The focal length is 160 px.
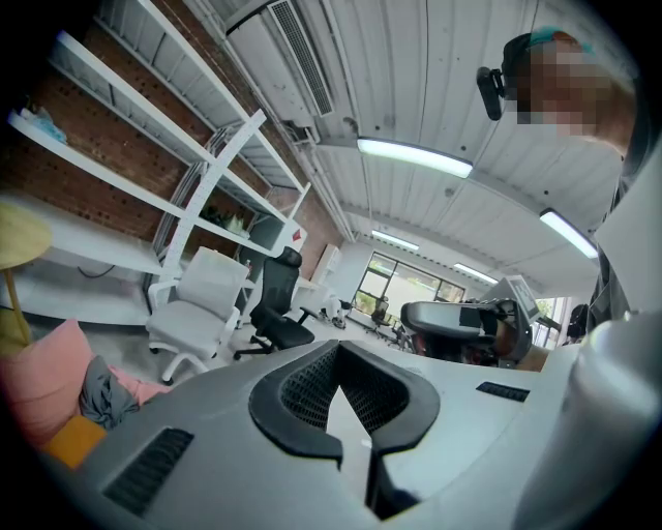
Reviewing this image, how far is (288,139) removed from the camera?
189.4cm

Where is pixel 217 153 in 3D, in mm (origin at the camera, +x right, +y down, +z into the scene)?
(-1274, -1216, 1263)

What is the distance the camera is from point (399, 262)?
5.391m

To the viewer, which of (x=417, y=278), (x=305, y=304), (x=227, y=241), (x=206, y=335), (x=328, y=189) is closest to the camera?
(x=206, y=335)

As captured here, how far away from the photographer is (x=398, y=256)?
534.0cm

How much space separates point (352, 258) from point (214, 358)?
5.081 m

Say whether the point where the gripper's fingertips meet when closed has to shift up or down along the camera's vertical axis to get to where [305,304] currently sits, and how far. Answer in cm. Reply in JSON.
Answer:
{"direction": "down", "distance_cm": 98.2}

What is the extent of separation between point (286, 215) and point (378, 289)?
4.417 meters

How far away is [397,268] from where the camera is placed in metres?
5.420

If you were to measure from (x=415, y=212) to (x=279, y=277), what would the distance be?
2910 mm

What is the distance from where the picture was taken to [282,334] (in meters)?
1.249

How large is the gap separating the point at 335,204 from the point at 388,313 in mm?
4005

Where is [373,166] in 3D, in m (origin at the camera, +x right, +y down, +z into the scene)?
(0.649, -1.620, 2.285)

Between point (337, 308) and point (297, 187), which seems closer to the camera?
point (297, 187)

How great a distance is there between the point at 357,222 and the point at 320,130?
10.209 feet

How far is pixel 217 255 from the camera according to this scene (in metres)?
1.124

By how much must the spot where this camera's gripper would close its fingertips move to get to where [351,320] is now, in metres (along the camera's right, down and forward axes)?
(0.595, 1.937, 5.290)

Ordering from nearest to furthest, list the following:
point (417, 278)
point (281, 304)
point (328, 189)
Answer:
1. point (281, 304)
2. point (328, 189)
3. point (417, 278)

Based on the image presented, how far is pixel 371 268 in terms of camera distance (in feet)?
18.578

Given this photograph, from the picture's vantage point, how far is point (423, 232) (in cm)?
335.1

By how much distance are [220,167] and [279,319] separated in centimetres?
125.2

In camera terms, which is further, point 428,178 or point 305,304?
point 305,304

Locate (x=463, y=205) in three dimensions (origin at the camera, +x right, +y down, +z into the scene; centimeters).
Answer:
(210.9, -96.7, 203.4)

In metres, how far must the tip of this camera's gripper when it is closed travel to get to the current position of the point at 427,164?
1.935

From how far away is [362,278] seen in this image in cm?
555.4

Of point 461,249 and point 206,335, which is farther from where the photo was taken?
point 461,249

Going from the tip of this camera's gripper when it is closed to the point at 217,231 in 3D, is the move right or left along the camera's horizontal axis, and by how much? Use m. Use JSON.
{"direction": "left", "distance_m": 0.989}
